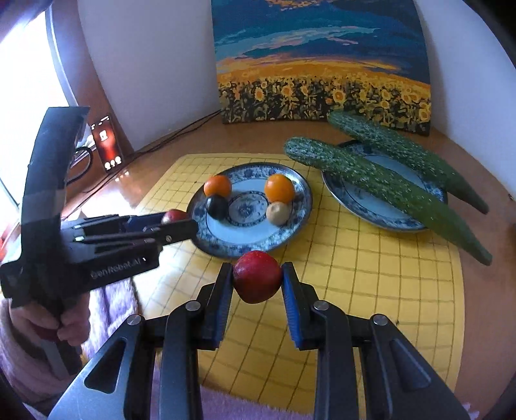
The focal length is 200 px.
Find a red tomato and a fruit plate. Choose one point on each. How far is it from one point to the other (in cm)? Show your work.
Red tomato: pixel (257, 273), depth ≈ 10.4 cm
Fruit plate: pixel (246, 229), depth ≈ 21.1 cm
Gap across the image ≈ 2.1 cm
Depth gap = 21.1 - 10.4 = 10.7 cm
Straight-line distance = √(gap across the image² + depth gap²) = √(2.1² + 10.7²) = 10.9 cm
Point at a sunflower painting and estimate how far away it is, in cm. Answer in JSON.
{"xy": [291, 58], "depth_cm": 31.3}
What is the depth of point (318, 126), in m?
0.356
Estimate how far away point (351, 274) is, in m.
0.159
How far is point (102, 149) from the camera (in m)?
0.406
